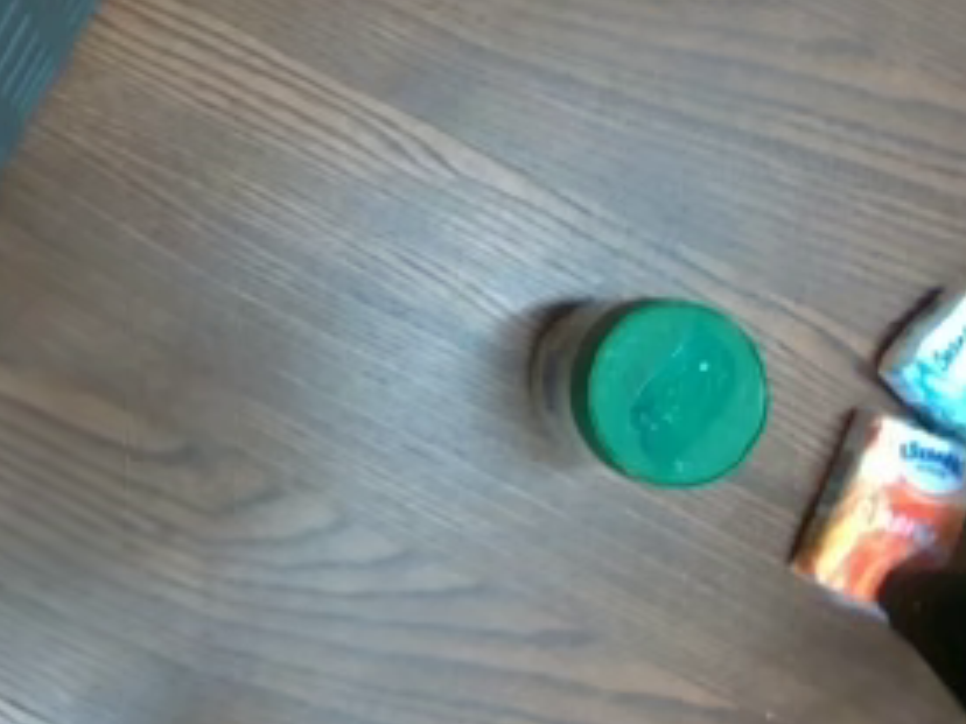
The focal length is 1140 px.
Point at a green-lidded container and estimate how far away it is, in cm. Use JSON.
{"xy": [645, 365], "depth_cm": 39.5}
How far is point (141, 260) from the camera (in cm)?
46.9
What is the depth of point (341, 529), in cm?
46.4
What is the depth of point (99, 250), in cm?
46.8
